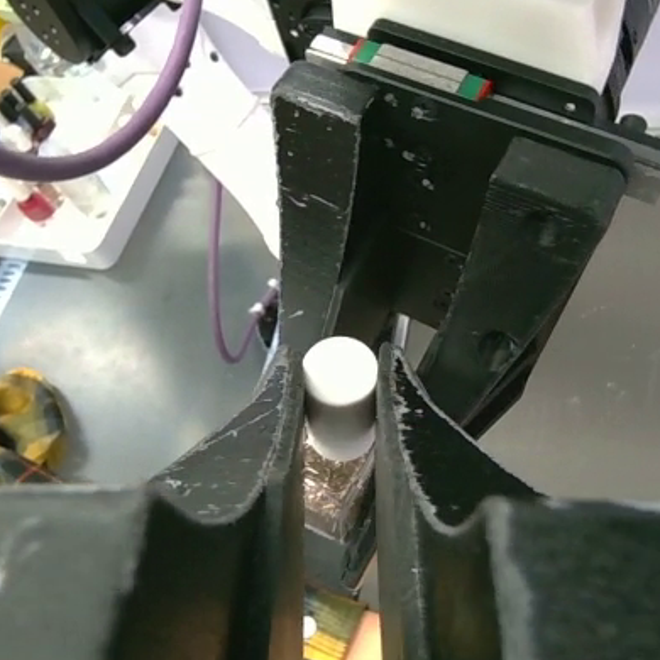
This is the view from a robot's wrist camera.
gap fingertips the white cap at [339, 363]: 1.7 cm
